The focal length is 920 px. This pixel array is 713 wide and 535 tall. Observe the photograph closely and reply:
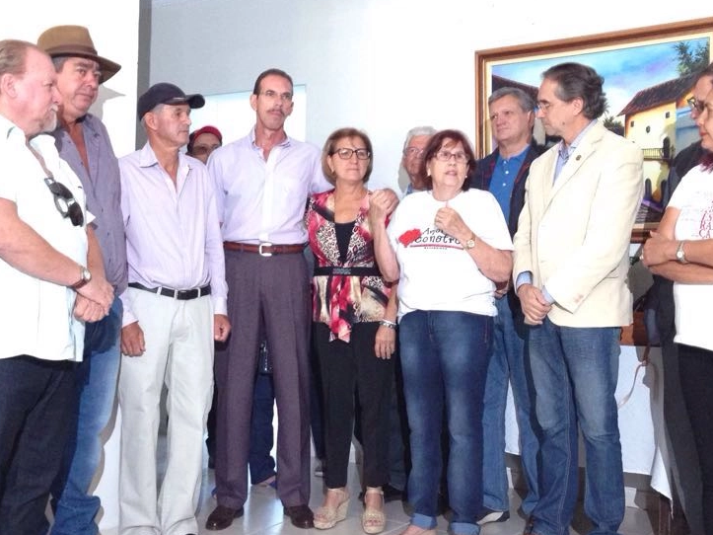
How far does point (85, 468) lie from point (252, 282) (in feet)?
3.16

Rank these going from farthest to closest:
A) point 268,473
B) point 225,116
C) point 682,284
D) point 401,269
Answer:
point 225,116
point 268,473
point 401,269
point 682,284

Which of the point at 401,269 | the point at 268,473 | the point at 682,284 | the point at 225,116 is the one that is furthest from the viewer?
the point at 225,116

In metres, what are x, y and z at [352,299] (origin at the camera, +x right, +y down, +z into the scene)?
(-0.02, 0.13, 3.62)

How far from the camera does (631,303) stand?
310 cm

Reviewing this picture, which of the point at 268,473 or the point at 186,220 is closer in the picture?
the point at 186,220

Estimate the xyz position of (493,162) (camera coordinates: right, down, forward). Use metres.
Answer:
(0.60, -0.46, 3.97)

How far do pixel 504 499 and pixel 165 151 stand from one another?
196cm

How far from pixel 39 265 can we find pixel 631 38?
3.31 metres

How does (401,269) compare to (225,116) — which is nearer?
(401,269)

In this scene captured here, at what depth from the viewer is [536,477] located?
12.2ft

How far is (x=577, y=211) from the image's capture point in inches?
119

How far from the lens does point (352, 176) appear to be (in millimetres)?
3639

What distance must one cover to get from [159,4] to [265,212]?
333 centimetres

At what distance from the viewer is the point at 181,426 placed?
133 inches

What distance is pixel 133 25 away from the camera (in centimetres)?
370

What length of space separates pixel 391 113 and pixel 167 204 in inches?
91.6

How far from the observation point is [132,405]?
3.28 metres

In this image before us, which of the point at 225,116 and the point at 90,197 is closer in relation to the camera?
the point at 90,197

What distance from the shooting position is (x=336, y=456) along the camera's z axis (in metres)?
3.74

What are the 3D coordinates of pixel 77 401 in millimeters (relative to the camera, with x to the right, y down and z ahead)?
(-872, 417, 2892)

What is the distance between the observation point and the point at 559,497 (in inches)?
126

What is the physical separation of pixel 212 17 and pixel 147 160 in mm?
3098
